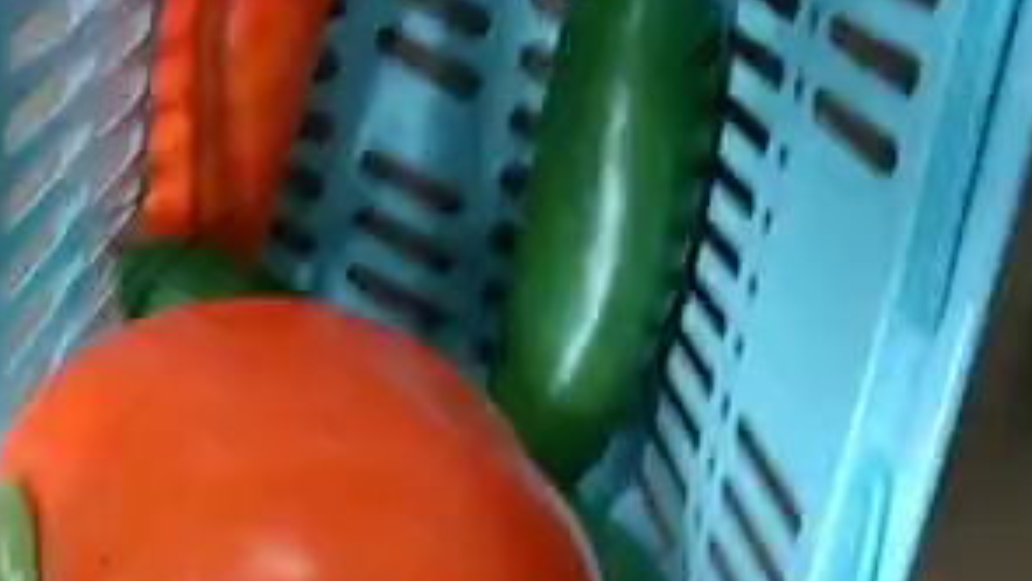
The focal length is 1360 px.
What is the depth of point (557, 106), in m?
0.36
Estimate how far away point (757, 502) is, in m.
0.32
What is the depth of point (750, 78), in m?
0.35
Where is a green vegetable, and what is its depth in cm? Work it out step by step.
Pixel: (631, 110)
Edges: (527, 196), (695, 228)
Apparent span = √((695 − 527)² + (228 − 196)²) = 171 px
True span ≈ 4.6 cm
Depth = focal length × true span / apparent span = 1360 × 4.6 / 171 = 36.6 cm
